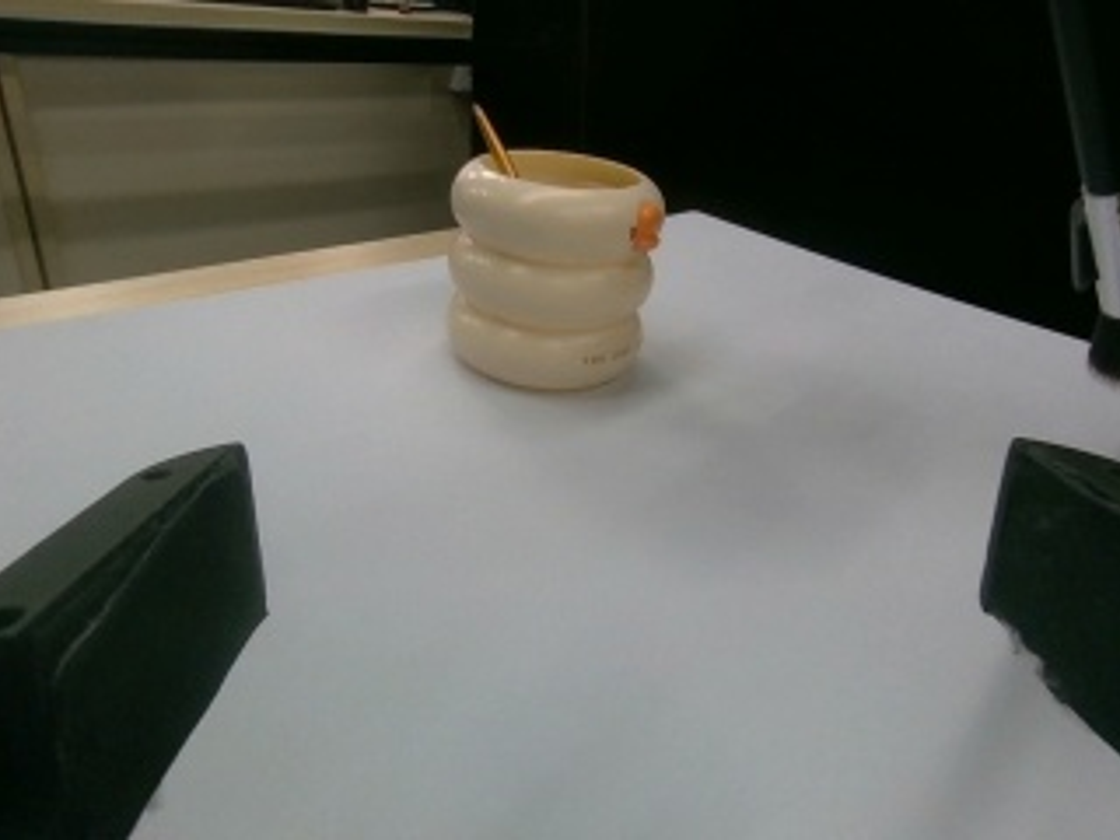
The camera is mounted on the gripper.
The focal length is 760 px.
Query: Can I get the width of the holder (metres)?
Result: Roughly 0.097 m.
Query: I want to know how far the brush is from the camera. Measure in metres.
Result: Approximately 0.188 m.
